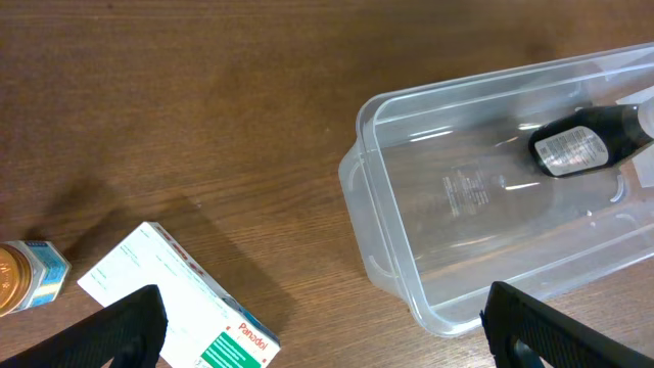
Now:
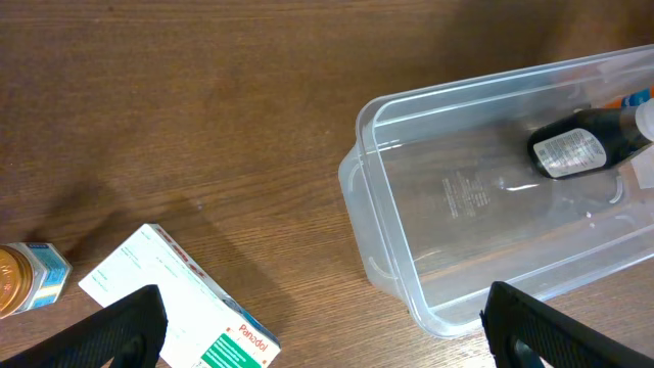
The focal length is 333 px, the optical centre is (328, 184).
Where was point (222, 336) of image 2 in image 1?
[221, 335]
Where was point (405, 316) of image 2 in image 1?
[405, 315]
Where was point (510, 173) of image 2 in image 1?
[511, 171]
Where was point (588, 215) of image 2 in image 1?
[588, 213]
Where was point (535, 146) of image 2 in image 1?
[537, 144]
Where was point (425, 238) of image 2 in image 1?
[426, 237]
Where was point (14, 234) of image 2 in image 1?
[13, 232]
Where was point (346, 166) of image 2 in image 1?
[347, 164]
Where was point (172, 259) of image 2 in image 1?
[171, 257]
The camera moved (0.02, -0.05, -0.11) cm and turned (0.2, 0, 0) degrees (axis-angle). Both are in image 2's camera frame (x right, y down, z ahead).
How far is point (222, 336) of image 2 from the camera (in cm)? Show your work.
Same point in image 1: (221, 335)
Lens distortion: small
Without the rotation = (221, 335) rotated by (-0.2, 0, 0) degrees = (221, 336)
Parallax in x = 221 - 222 = -1 px, too small to triangulate
Estimated depth ~ 20.5 cm
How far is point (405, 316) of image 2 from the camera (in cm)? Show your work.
Same point in image 1: (405, 315)
Lens distortion: small
Without the rotation = (405, 315) rotated by (-0.2, 0, 0) degrees = (405, 316)
Parallax in x = 405 - 405 = 0 px, too small to triangulate
Estimated depth ~ 26.4 cm
